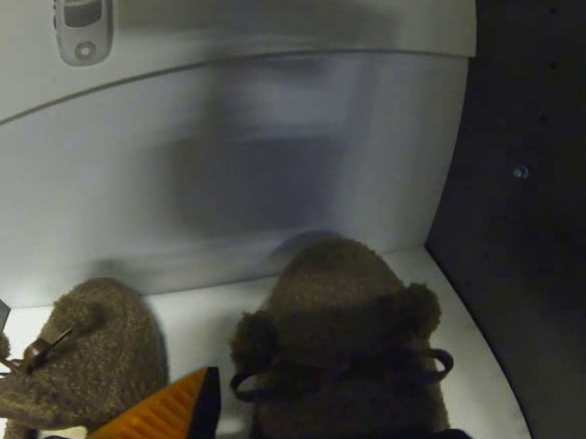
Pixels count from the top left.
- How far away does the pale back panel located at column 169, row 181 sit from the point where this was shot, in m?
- Maybe 0.154 m.
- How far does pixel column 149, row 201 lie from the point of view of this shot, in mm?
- Somewhere near 159 mm.
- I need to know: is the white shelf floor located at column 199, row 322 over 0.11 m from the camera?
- Yep
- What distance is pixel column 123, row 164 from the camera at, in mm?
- Estimated at 142 mm.
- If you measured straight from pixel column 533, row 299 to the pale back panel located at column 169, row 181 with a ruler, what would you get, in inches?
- Estimated: 7.6 in.
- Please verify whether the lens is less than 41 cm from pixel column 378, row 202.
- Yep
